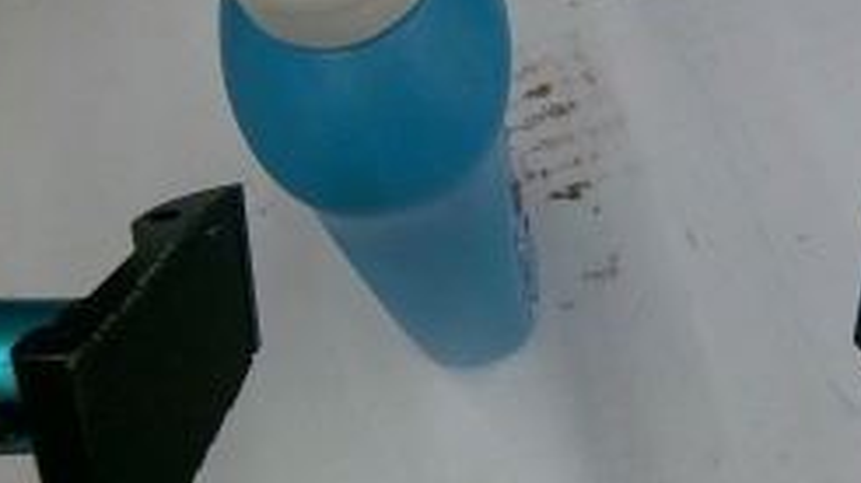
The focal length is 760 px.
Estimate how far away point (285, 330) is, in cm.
28.1
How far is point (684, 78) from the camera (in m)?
0.305
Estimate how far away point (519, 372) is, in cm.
26.7
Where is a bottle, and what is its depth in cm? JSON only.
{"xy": [365, 40], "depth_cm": 11.3}
